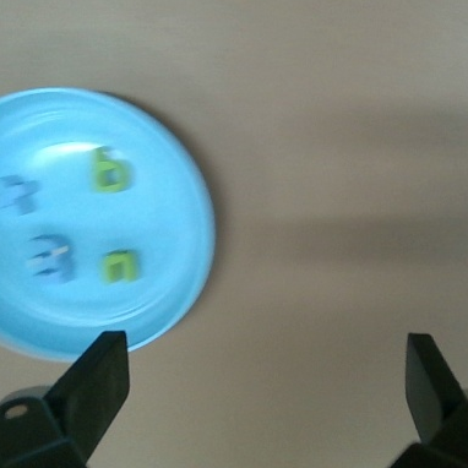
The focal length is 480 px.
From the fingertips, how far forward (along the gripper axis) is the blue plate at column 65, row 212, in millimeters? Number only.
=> 187
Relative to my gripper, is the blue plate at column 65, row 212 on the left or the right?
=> left
